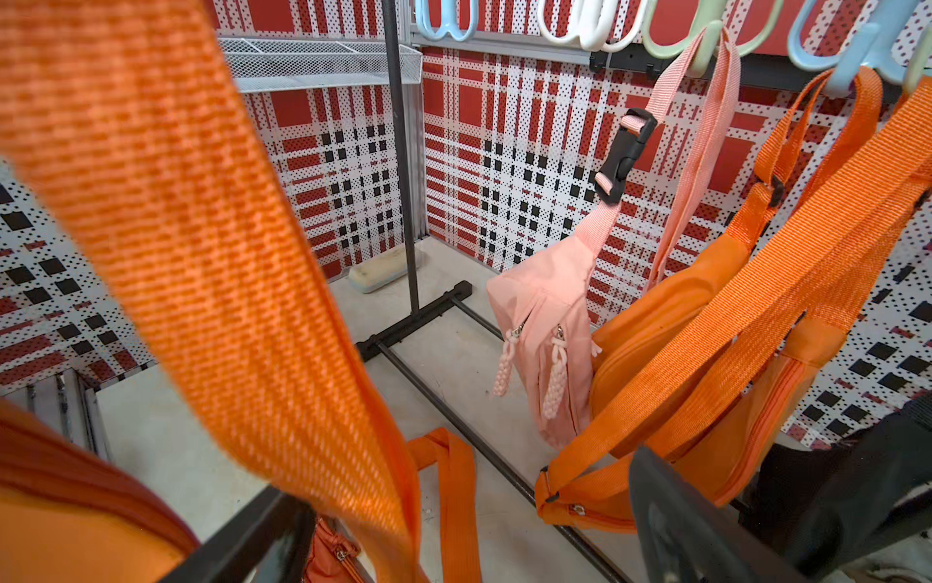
gap between jaw tips and the orange strap at pixel (794, 278) (inches)? Answer in a sentence.
Answer:
Measured from the fingertips, the orange strap at pixel (794, 278) is 9 in away.
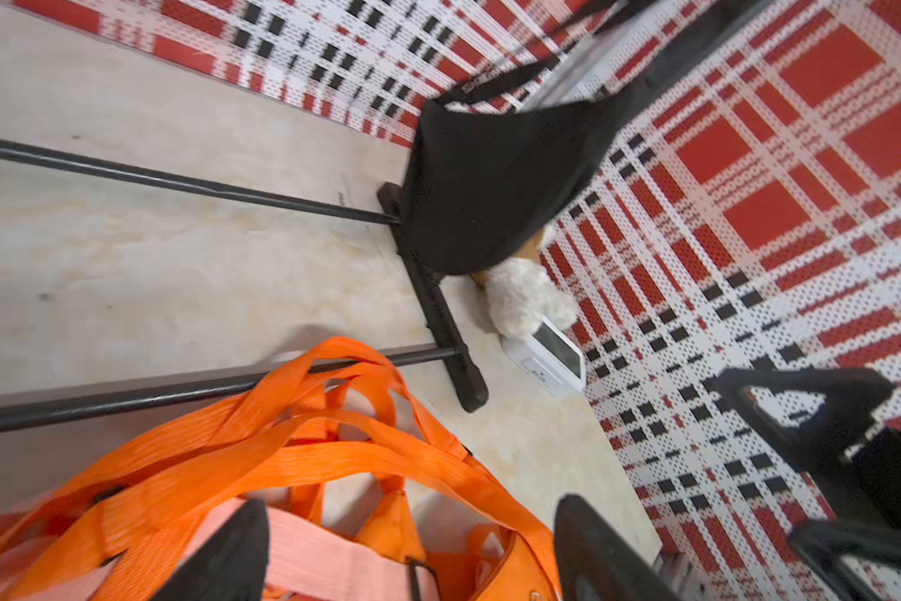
gap between jaw tips and the orange bag at pixel (31, 581) (inches)? Answer in a sentence.
Answer:
Measured from the fingertips, the orange bag at pixel (31, 581) is 7 in away.
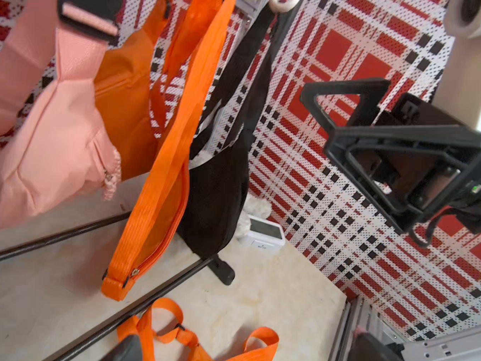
gap between jaw tips and the orange bag at pixel (162, 202) (inches)? Answer in a sentence.
Answer:
Measured from the fingertips, the orange bag at pixel (162, 202) is 9 in away.
